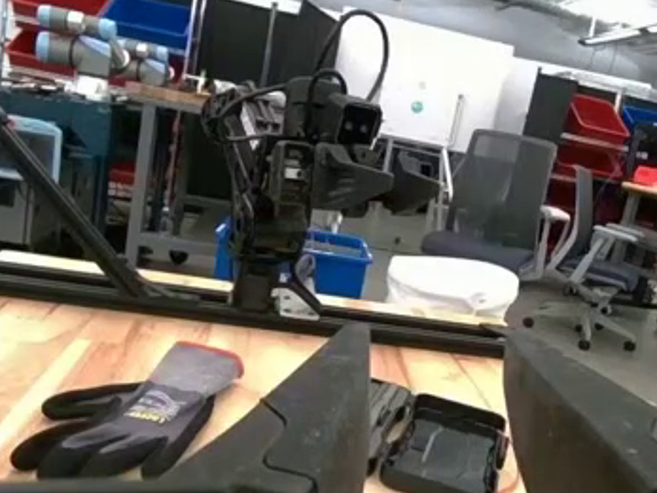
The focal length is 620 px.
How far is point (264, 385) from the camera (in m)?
0.611
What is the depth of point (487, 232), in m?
3.214
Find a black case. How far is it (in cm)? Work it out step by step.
Pixel: (442, 465)
Edges: (402, 438), (498, 468)
Size in pixels = sqrt((498 - 402)^2 + (468 - 438)^2) = 101 px
Actual size: about 8.7 cm
Depth = focal length * actual size / size in pixels = 620 * 8.7 / 101 = 53.4 cm
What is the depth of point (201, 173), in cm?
336.1
